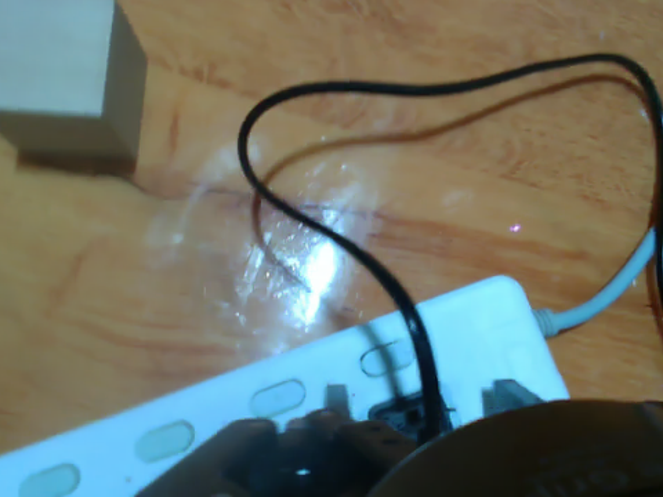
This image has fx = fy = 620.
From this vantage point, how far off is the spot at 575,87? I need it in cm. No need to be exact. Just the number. 29
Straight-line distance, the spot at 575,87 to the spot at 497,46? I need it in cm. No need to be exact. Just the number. 4
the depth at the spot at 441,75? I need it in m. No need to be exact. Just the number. 0.29
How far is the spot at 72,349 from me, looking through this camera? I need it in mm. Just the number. 259
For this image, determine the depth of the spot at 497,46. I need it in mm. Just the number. 292
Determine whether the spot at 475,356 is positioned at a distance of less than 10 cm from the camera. Nope
